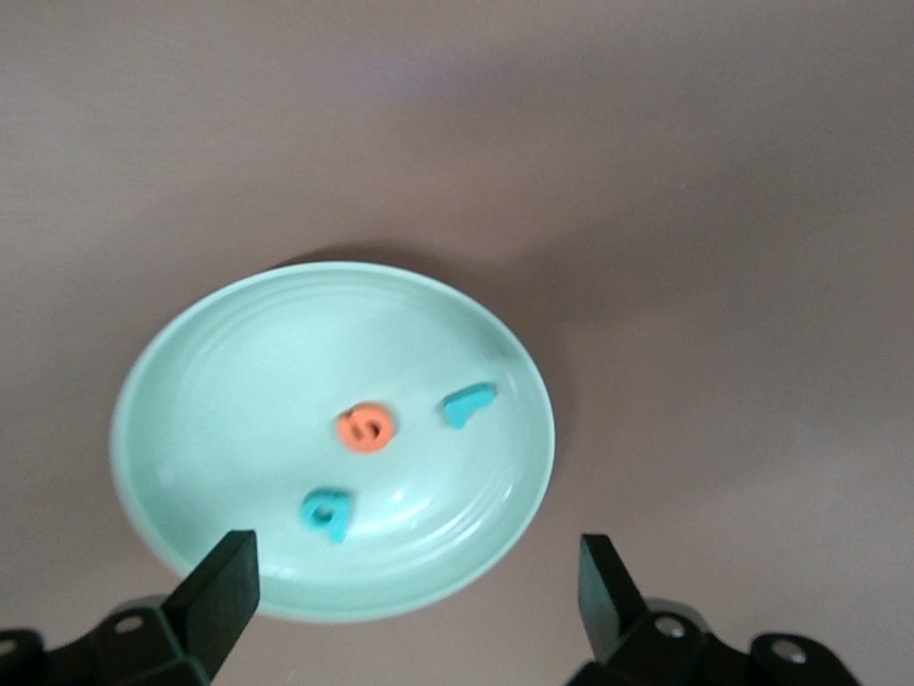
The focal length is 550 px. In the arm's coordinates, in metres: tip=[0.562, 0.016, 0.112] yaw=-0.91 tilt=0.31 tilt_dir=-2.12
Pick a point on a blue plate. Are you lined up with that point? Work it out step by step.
Blue plate: at (236, 396)
Going straight down, the gripper lands at: (408, 381)
Gap right in the picture: about -0.080 m
Gap up in the picture: about -0.002 m
Picture right, in the arm's axes = (cos(yaw), sin(yaw)) = (cos(-0.91), sin(-0.91)) = (0.614, -0.790)
Picture up, in the arm's axes = (-sin(yaw), cos(yaw)) = (0.790, 0.614)
Move = gap right * picture right + gap up * picture up = -0.080 * (0.614, -0.790) + (-0.002) * (0.790, 0.614) = (-0.051, 0.062) m
New position = tip + move = (0.562, 0.016) + (-0.051, 0.062) = (0.511, 0.078) m
Distance to move = sqrt((-0.051)^2 + 0.062^2) = 0.080 m
Lined up (within 0.02 m)? 0.080 >= 0.02, so no
